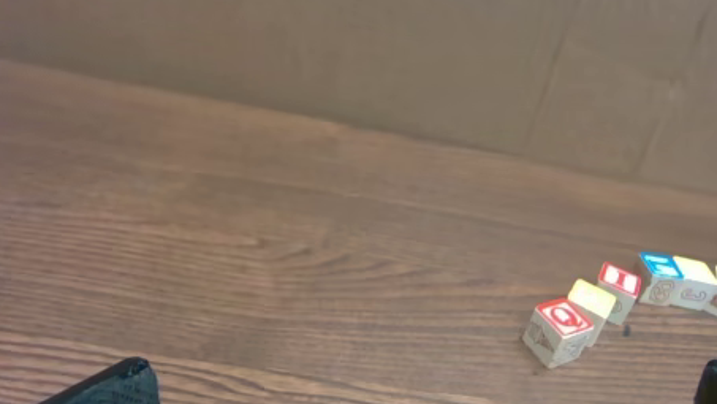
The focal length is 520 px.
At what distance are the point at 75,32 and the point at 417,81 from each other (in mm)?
385

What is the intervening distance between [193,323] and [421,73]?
0.377m

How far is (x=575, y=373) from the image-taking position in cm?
31.9

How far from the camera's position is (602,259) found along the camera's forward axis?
0.438 metres

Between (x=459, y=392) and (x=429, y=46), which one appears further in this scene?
(x=429, y=46)

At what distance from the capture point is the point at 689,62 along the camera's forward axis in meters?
0.531

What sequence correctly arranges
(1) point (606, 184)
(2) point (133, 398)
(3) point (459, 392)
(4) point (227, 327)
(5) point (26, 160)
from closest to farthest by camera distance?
1. (2) point (133, 398)
2. (3) point (459, 392)
3. (4) point (227, 327)
4. (5) point (26, 160)
5. (1) point (606, 184)

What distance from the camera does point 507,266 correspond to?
41.0 cm

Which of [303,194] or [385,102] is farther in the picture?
[385,102]

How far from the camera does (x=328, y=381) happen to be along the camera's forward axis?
29.4cm

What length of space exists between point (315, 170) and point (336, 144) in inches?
2.49

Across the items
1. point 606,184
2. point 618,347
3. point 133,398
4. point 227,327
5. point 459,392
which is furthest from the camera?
point 606,184

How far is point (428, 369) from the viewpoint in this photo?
0.309m

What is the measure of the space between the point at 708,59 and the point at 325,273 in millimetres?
484

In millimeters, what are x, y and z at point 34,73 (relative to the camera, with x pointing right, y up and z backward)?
(-356, 142, -611)

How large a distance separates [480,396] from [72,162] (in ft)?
1.250

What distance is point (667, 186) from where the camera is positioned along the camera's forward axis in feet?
1.976

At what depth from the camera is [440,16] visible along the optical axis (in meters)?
0.542

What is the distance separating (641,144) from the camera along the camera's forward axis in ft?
1.921

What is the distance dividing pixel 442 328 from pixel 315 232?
0.133 m

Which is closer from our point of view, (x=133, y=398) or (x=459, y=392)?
(x=133, y=398)

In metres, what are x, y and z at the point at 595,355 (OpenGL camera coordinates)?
(0.163, -0.106, -0.336)

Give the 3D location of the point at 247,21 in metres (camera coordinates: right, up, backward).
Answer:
(-0.118, 0.195, -0.574)
